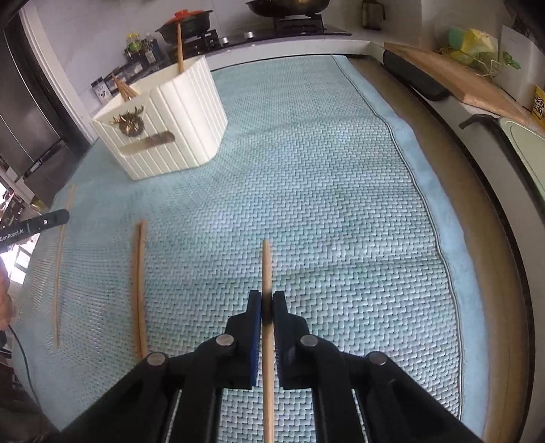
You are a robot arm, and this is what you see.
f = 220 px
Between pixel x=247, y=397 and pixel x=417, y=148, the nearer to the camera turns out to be pixel x=247, y=397.
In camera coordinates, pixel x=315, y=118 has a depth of 307 millimetres.
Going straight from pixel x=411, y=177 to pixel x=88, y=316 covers 421 millimetres.
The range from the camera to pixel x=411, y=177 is 219 millimetres.
